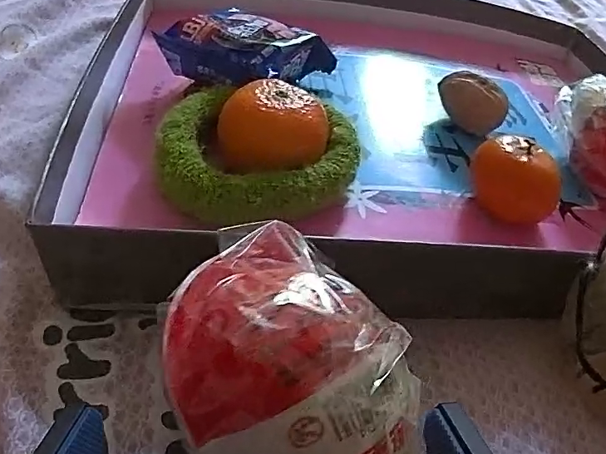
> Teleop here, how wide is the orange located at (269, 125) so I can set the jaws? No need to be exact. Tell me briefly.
4 centimetres, roughly.
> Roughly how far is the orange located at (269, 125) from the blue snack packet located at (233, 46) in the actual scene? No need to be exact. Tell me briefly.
About 6 centimetres.
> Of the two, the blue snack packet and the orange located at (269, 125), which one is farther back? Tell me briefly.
The blue snack packet is more distant.
